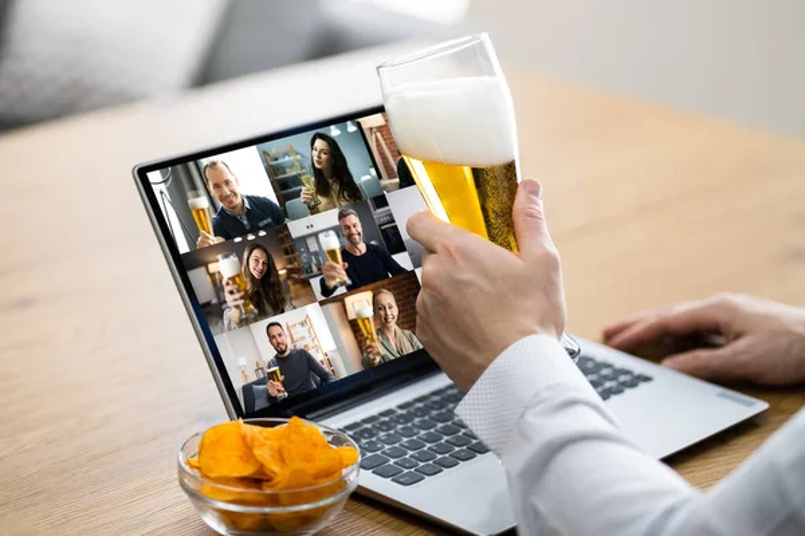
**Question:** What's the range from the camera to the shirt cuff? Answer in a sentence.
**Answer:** The image puts the shirt cuff at a depth of 93.8cm.

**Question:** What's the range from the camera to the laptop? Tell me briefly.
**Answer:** The image puts the laptop at a depth of 112.0cm.

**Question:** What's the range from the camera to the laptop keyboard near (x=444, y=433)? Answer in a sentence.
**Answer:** The image puts the laptop keyboard near (x=444, y=433) at a depth of 110.0cm.

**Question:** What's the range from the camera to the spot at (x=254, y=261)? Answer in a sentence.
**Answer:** The image puts the spot at (x=254, y=261) at a depth of 111.2cm.

